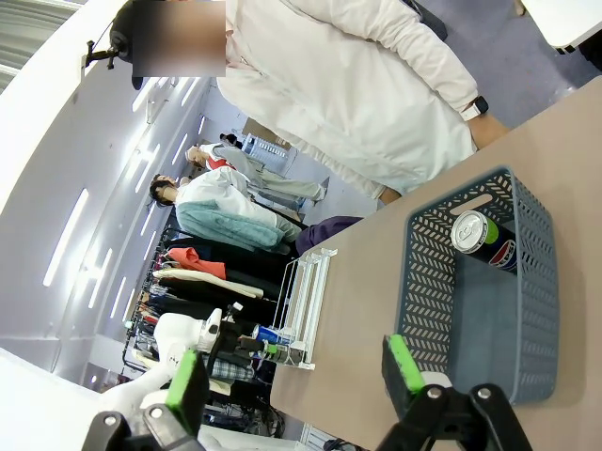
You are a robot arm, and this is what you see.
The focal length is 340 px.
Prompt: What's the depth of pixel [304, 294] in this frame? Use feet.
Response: It's about 3.8 ft away.

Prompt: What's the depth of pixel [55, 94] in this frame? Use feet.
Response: It's about 6.7 ft away.

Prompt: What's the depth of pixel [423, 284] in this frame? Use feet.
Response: It's about 1.7 ft away.

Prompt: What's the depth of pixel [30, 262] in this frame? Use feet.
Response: It's about 8.0 ft away.

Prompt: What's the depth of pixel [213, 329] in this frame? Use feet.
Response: It's about 2.8 ft away.

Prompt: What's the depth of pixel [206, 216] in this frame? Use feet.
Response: It's about 6.8 ft away.

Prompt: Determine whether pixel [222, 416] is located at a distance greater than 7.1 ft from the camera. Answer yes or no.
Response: yes

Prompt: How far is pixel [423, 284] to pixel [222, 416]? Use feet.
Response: It comes to 10.6 ft.

